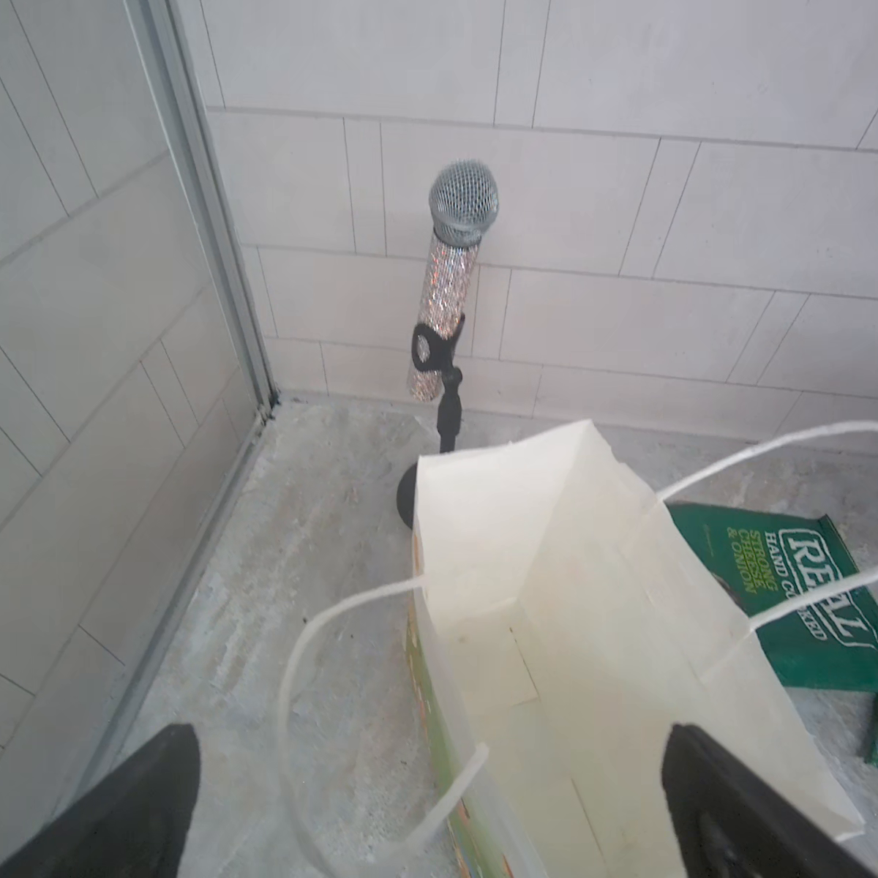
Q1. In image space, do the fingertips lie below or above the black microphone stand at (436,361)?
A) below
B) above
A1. A

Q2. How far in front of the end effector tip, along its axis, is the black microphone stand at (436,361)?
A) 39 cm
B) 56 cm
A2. A

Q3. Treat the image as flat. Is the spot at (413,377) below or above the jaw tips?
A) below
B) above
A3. B

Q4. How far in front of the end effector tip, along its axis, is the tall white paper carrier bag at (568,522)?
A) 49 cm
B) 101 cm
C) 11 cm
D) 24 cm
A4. D

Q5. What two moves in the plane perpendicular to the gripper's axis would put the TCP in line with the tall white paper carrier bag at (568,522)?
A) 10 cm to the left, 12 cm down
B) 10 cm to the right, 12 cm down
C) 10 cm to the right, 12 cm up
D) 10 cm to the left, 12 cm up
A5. B

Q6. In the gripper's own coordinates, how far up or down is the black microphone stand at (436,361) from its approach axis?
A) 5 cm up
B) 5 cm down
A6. B

